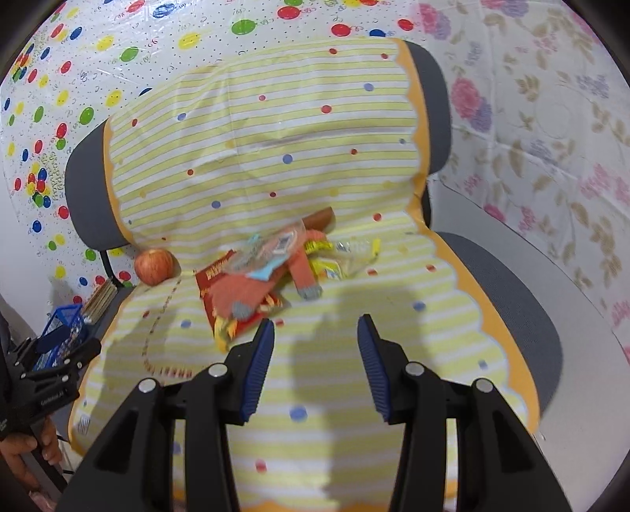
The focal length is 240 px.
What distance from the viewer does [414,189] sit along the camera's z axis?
385mm

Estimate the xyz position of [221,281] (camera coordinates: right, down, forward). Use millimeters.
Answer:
(-124, 21, 308)

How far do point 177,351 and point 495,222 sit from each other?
2.243ft

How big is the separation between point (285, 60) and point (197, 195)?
10.29 inches

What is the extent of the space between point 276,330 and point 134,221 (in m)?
0.354

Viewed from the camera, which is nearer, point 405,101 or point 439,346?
point 439,346

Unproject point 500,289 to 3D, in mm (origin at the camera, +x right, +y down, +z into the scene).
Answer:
(235, 30, 240)

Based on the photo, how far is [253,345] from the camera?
0.093 meters

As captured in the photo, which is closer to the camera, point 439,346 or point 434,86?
point 439,346

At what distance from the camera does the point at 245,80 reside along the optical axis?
0.281 meters

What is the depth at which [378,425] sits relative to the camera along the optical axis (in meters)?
0.166

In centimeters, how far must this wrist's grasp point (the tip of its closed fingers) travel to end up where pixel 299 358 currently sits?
11.7

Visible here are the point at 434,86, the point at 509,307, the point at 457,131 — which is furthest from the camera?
the point at 457,131

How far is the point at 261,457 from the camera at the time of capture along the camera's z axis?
6.02 inches

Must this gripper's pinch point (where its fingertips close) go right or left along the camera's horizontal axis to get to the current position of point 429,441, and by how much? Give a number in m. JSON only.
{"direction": "right", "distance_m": 0.027}

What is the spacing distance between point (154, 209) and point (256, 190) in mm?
190

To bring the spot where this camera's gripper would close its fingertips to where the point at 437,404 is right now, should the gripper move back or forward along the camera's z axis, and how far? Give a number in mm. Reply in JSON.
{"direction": "back", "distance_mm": 74}

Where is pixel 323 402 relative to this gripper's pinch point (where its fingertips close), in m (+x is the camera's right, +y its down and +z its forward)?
(0.007, 0.084, 0.061)

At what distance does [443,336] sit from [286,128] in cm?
33.9

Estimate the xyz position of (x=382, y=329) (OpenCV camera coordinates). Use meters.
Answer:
(0.073, 0.068, 0.245)

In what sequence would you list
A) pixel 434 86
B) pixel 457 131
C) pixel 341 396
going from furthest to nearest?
1. pixel 457 131
2. pixel 434 86
3. pixel 341 396

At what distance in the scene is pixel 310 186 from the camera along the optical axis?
36.6 centimetres

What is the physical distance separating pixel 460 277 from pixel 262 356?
0.917ft

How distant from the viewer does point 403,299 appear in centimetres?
27.4

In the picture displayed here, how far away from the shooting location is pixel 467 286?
0.851ft

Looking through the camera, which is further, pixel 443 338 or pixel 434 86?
pixel 434 86

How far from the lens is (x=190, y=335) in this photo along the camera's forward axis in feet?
0.867
